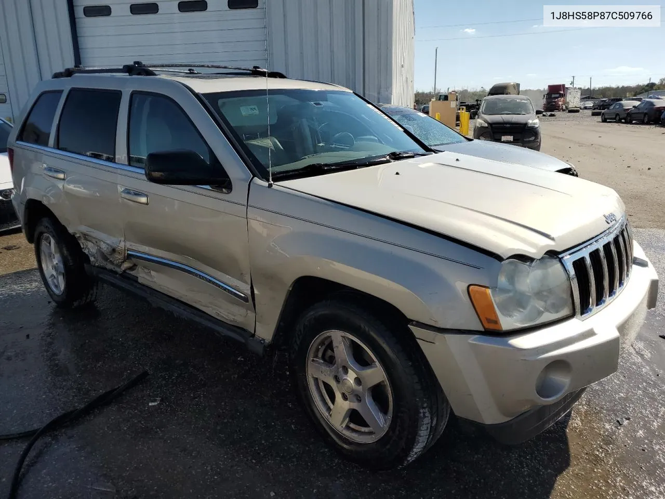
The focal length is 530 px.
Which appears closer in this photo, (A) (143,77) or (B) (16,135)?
(A) (143,77)

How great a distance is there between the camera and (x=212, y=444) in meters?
2.74

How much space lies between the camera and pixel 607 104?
48.4m

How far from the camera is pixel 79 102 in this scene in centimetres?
397

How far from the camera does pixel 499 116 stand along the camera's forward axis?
13.4 metres

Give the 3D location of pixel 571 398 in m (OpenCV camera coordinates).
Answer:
(1.02, 0.64, 2.28)

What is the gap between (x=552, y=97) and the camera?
190 ft

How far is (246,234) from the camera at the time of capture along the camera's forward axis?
2.68 m

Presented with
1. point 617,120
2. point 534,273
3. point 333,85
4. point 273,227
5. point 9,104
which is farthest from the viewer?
point 617,120

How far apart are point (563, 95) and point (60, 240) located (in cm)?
6315

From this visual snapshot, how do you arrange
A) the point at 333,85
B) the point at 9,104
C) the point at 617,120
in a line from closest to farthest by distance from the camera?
the point at 333,85 < the point at 9,104 < the point at 617,120

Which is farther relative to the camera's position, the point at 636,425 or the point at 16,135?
the point at 16,135

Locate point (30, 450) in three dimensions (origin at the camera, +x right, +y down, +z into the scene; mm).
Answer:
(-1526, 1014, 2691)

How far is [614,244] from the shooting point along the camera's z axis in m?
2.57

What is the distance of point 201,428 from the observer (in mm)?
2883

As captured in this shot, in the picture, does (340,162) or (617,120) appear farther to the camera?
(617,120)

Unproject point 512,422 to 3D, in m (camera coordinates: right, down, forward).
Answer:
(0.71, 0.68, 2.10)

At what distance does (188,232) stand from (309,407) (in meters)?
1.17

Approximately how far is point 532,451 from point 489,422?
0.76m

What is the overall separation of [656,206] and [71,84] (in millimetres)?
7836

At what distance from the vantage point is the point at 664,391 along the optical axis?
3148 mm

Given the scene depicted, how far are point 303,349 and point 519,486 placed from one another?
1.17m

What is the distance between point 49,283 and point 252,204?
2.88 m
